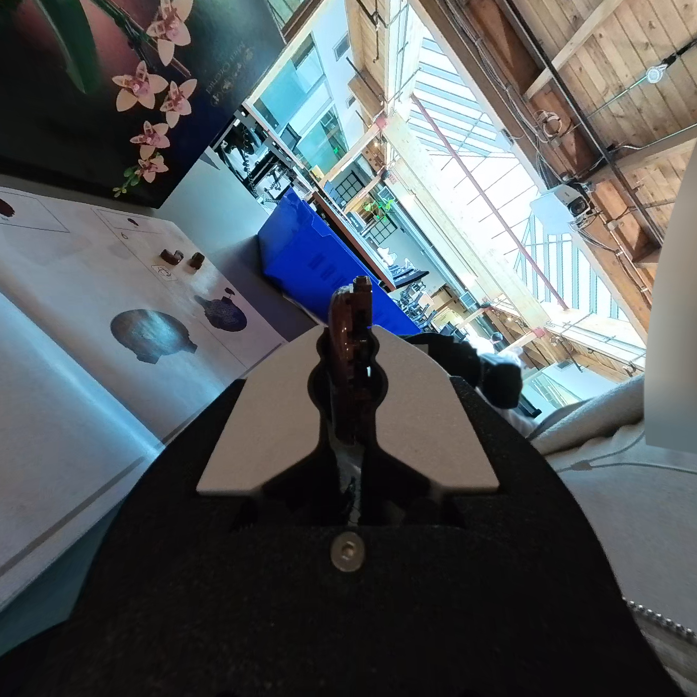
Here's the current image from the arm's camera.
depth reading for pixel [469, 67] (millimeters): 3411
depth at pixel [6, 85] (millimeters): 145
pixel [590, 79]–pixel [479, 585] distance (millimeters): 4578
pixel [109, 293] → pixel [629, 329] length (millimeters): 6385
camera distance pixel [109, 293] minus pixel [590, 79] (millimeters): -2708
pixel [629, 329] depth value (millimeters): 4616
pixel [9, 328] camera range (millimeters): 124
